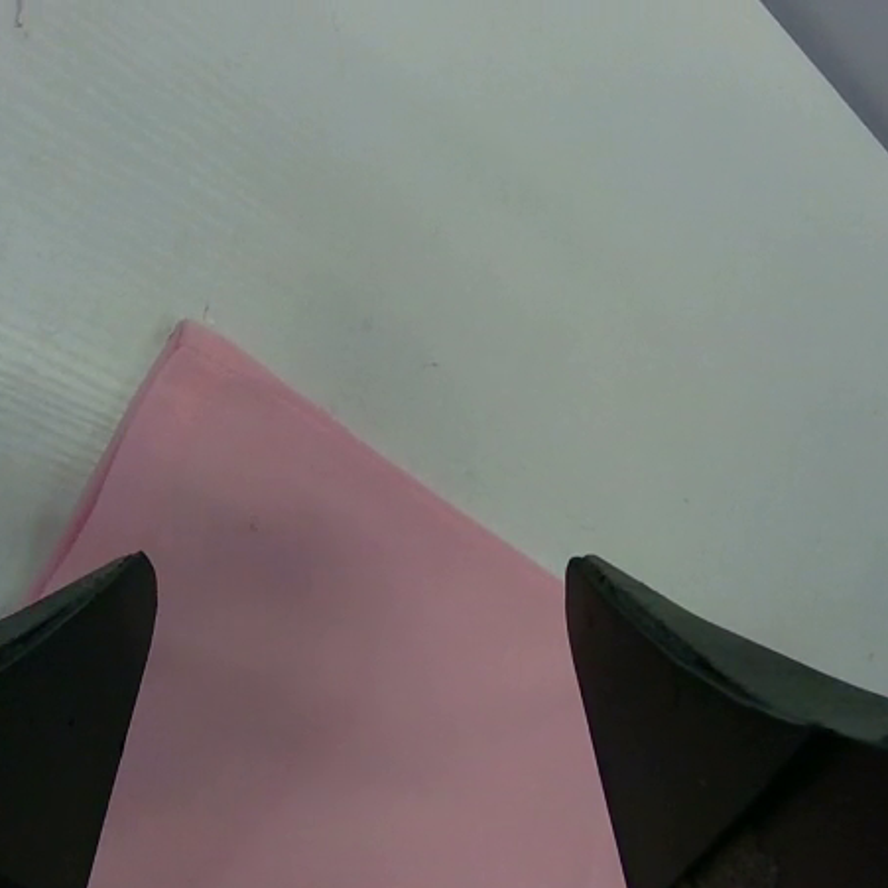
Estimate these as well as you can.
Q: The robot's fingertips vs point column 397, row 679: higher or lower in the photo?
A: Higher.
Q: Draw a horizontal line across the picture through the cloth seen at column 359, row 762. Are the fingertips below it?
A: No.
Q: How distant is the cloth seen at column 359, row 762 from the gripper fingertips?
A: 0.119 meters.
